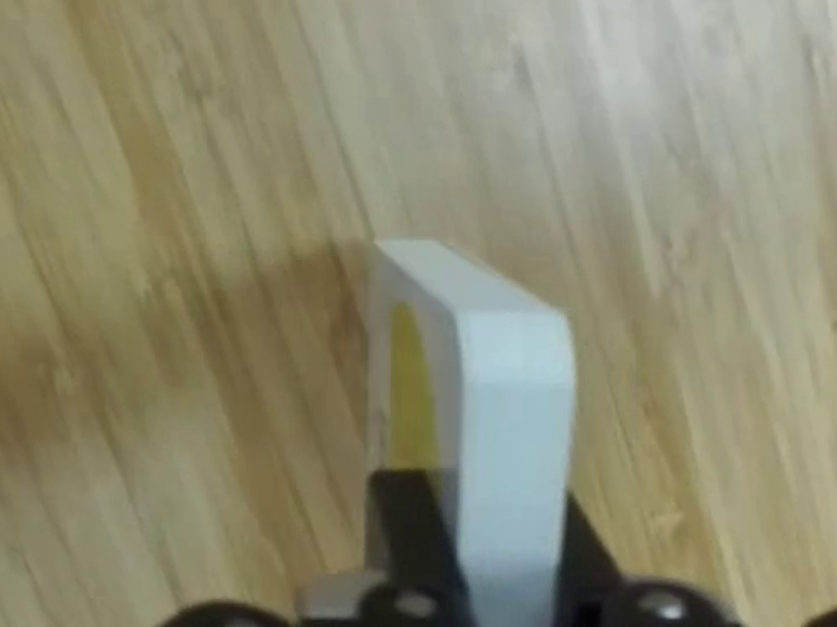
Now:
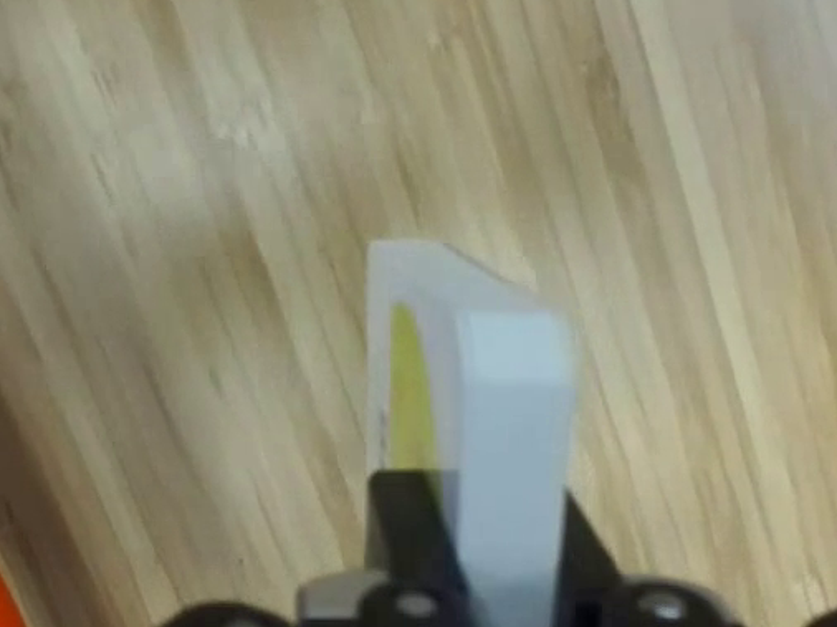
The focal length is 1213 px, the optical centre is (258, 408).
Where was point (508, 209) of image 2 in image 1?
[247, 481]
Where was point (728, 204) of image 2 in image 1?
hidden
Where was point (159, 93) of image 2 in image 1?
out of view
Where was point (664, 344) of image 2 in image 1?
hidden
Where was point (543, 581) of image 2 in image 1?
on the gripper
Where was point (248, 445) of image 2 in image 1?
out of view
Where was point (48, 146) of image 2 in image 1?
out of view
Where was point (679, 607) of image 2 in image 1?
on the gripper
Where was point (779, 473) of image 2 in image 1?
out of view
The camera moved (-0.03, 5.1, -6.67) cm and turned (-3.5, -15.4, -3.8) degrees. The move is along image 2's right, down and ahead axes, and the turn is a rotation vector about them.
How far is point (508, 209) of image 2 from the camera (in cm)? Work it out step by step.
Match in image 1: (247, 481)
Lens distortion: small
Without the rotation = (247, 481) rotated by (3.5, 15.4, 3.8) degrees = (577, 418)
Parallax in y = 418 - 209 = 209 px
Pixels from centre = 418 - 408 = 10 px
Depth = (focal length * move down - pixels from centre * move ahead) / parallax = (1213 * 5.1 - 10 * (-6.67)) / 209 = (6186.3 - (-66.7)) / 209 = 6253 / 209 = 29.9 cm
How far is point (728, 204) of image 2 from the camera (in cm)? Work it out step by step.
Match in image 1: hidden, so can't triangulate
Depth by eye ≈ 29.6 cm
